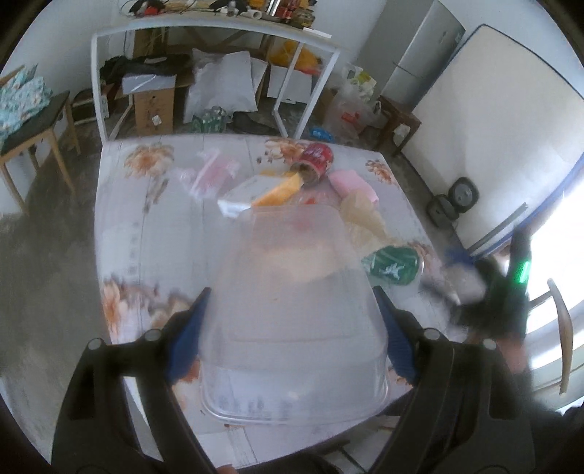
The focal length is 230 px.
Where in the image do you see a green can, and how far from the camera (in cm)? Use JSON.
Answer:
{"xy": [394, 264], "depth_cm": 32.7}

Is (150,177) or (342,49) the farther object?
(342,49)

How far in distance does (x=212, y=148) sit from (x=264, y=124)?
1138 millimetres

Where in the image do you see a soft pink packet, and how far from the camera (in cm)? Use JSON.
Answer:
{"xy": [352, 184], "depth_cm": 46.2}

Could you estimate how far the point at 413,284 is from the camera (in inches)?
15.88

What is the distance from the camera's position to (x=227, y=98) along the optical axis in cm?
124.4

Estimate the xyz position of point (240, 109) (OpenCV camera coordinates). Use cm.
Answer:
(-36.4, -85.3, 135.2)

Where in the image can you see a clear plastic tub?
(292, 310)

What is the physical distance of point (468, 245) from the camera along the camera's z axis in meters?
1.410

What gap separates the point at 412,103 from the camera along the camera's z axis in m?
1.713

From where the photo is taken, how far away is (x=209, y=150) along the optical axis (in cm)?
40.8

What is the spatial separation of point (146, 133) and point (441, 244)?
2044 mm

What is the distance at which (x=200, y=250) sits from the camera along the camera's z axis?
292 mm

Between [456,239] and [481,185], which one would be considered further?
[456,239]

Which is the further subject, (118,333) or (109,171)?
(109,171)

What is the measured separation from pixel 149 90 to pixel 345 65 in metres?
1.960

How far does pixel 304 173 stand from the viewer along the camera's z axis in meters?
0.412

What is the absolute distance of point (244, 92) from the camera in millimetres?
1273

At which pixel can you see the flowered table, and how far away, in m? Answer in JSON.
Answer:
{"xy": [145, 226], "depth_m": 0.277}

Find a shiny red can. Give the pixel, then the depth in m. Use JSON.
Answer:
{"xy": [315, 160], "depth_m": 0.408}

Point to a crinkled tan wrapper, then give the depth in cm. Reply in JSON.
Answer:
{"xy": [362, 211], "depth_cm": 41.8}

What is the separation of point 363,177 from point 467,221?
4.866ft

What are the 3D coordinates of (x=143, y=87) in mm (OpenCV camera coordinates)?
(-730, -714, 738)
